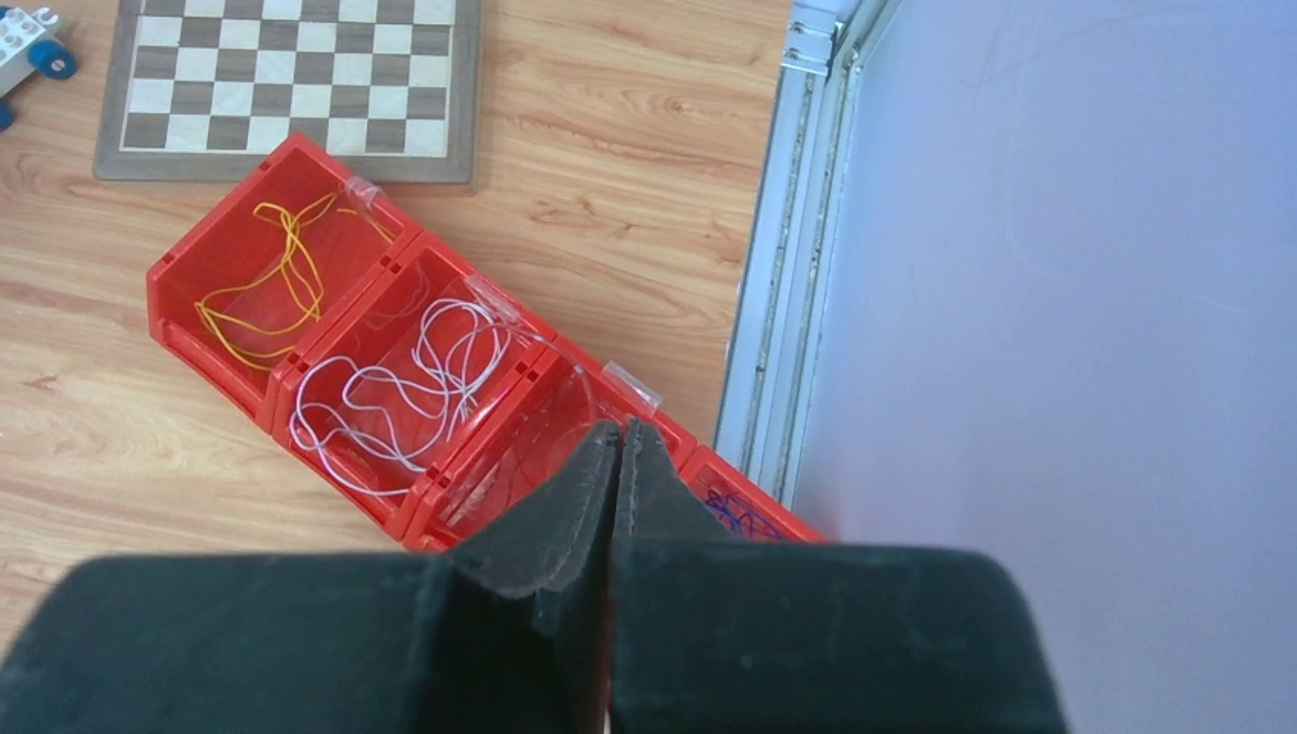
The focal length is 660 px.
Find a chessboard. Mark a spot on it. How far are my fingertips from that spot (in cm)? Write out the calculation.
Where the fingertips would meet: at (615, 443), depth ≈ 14.9 cm
Chessboard: at (236, 72), depth ≈ 52.8 cm
Ahead = object depth - fingertip depth = 52.8 - 14.9 = 37.9 cm
Right of the fingertips ≈ -32.4 cm
Down from the fingertips ≈ -25.4 cm
Total distance = √(ahead² + right² + down²) = √(37.9² + (-32.4)² + (-25.4)²) = 56.0 cm
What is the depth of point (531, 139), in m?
0.562
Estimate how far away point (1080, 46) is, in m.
0.295
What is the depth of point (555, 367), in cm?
45.1
